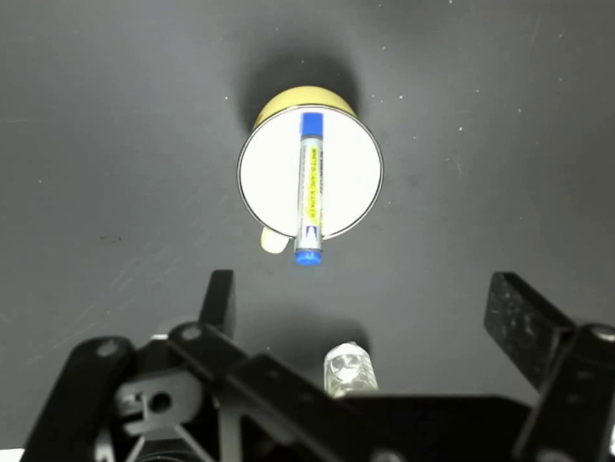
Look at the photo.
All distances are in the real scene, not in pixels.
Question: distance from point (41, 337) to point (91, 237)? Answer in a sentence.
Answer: Measured in 3D, the distance from point (41, 337) to point (91, 237) is 0.143m.

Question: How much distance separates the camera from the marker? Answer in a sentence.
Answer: The distance from the camera to the marker comes out to 0.290m.

